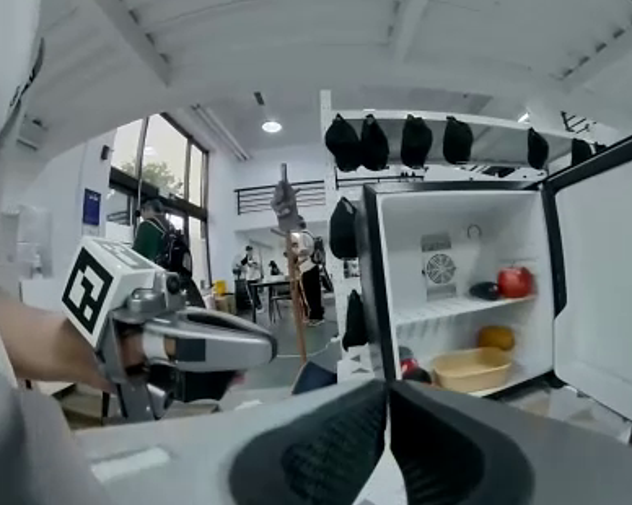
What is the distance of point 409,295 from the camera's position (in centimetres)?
60.2

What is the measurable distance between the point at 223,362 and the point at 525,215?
0.624m

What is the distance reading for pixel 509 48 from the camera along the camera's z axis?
4.565ft

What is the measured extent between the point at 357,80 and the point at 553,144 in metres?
1.608

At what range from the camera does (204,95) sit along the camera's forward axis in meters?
1.901

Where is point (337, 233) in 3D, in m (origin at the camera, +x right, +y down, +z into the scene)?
(0.089, -0.079, 1.028)

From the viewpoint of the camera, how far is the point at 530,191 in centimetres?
38.8

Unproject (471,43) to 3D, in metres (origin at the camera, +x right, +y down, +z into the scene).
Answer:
(1.207, -1.883, 1.469)

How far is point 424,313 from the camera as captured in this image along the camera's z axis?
1.542 ft

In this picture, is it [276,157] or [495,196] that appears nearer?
[495,196]

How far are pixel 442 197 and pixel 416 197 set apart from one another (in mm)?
57

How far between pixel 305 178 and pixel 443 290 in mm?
5813

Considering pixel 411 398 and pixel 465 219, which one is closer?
pixel 411 398

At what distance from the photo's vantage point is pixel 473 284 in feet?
1.905

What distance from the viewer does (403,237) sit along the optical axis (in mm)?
614

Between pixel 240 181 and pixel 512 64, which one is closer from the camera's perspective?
pixel 512 64

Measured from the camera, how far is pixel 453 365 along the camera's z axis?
0.482 meters

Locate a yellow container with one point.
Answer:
(471, 368)
